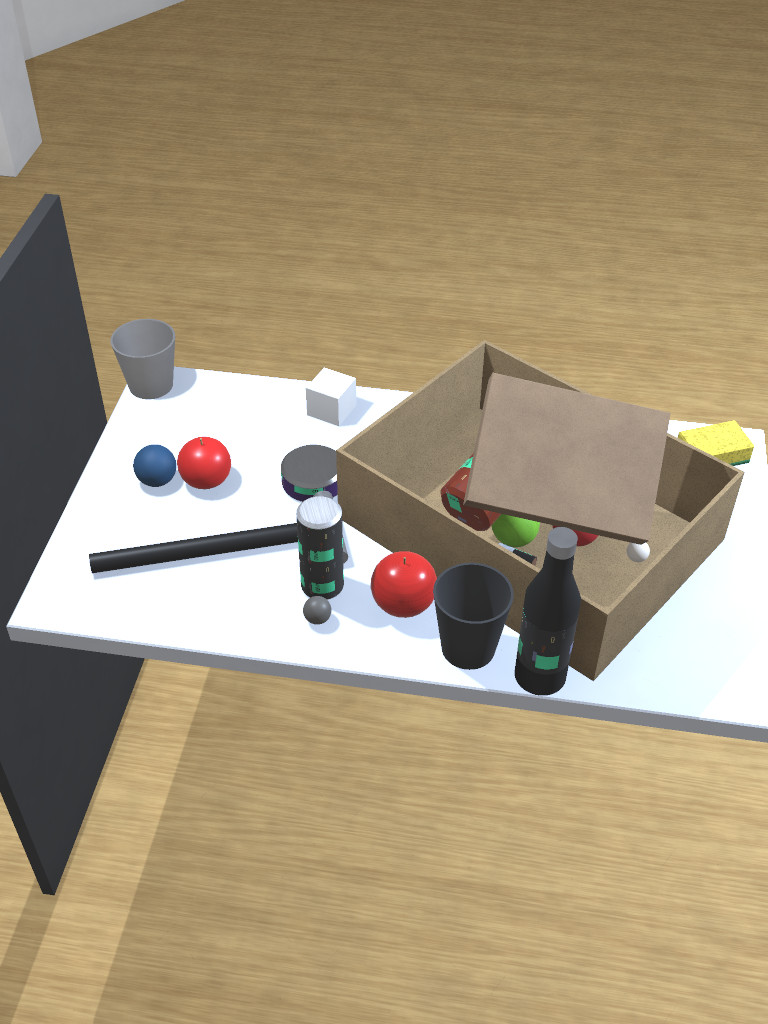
Give me the range from the camera to the sponge at (721,442). In feet, please. -> Approx. 5.3 feet.
Please tell me the depth of the bottle at (549,618) as seen from the camera. In feet, please. -> Approx. 4.1 feet.
Farther one, the cup at (149,369) or the can at (320,547)? -> The cup.
